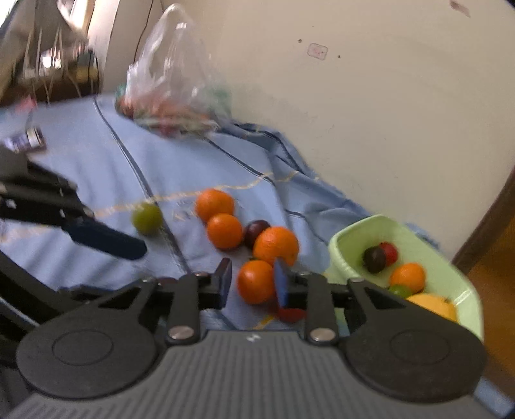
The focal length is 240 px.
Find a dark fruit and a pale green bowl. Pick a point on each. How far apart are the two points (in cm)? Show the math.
Dark fruit: at (256, 227), depth ≈ 21.0 cm
Pale green bowl: at (446, 281), depth ≈ 20.4 cm
Gap in the image plane ≈ 23.7 cm
Depth gap = 21.0 - 20.4 = 0.6 cm
Distance = √(gap in the image plane² + depth gap²) = √(23.7² + 0.6²) = 23.7 cm
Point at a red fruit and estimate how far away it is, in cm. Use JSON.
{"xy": [390, 250], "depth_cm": 24.0}
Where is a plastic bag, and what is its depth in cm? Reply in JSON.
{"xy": [174, 92], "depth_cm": 37.9}
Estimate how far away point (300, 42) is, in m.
0.336
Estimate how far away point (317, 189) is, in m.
0.362
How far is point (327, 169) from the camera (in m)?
0.379
